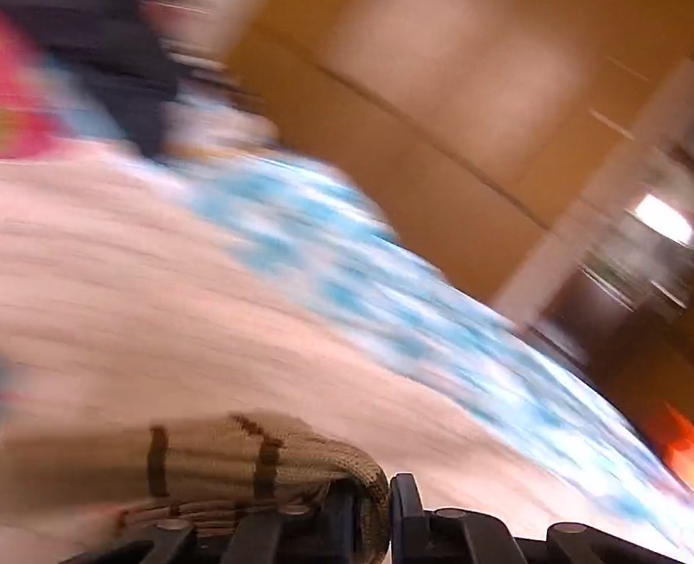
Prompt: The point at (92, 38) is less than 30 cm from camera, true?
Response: no

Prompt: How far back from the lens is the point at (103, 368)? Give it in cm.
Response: Looks like 33.7 cm.

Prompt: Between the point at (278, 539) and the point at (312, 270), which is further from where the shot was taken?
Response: the point at (312, 270)

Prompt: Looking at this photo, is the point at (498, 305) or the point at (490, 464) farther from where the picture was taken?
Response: That would be the point at (498, 305).

